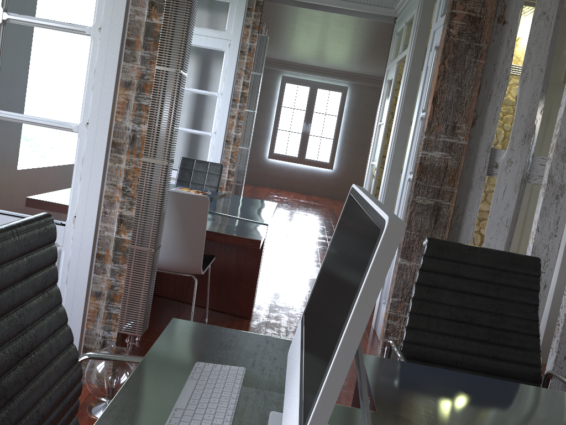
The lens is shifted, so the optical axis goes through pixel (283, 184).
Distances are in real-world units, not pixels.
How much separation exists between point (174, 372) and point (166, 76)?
1.40 meters

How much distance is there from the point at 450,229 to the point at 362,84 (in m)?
9.89

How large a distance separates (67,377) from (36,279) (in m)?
0.26

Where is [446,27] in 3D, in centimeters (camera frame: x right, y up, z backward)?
(66, 63, -197)

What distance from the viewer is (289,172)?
11854mm

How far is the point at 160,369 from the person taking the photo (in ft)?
3.59

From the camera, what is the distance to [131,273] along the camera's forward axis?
7.18 ft

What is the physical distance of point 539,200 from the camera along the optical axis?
206cm

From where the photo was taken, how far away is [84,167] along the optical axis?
7.18 feet

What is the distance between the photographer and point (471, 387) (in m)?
1.28

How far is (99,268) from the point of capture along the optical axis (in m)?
2.22

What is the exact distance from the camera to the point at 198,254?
2.63 meters

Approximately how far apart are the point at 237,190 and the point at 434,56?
2.64 metres

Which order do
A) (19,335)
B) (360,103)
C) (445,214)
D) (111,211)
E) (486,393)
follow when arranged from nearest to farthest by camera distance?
(19,335)
(486,393)
(445,214)
(111,211)
(360,103)

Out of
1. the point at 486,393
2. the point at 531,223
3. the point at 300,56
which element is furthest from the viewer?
the point at 300,56

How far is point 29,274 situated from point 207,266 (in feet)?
6.11

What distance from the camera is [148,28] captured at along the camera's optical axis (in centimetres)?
211

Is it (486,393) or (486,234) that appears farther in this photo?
(486,234)

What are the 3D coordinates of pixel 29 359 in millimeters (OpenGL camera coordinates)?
(-526, -361, -1013)

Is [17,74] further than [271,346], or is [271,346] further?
[17,74]

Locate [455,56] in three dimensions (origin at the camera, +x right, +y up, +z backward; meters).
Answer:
(0.70, 0.52, -1.97)

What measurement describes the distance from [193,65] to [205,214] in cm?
343
